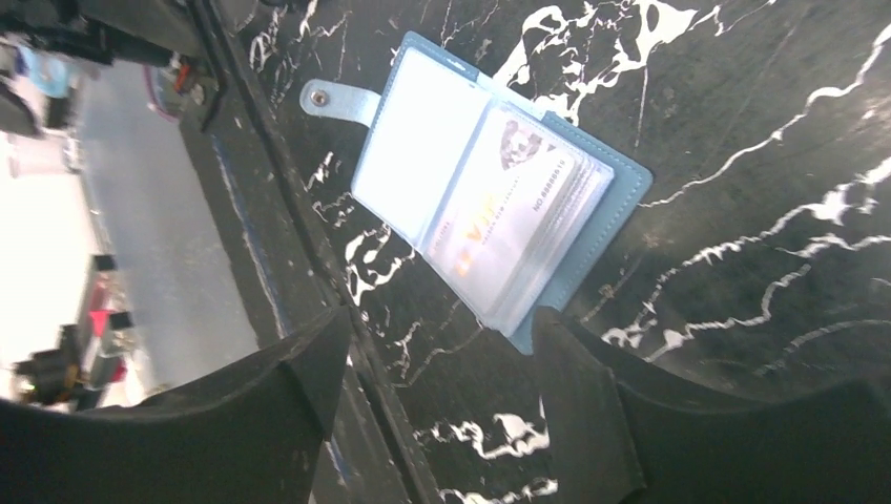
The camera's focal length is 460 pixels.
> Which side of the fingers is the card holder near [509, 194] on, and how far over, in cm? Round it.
right: 3 cm
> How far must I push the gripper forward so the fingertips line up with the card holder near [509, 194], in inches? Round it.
3 in
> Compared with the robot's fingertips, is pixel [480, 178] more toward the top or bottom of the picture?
top
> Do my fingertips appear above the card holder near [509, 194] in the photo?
no
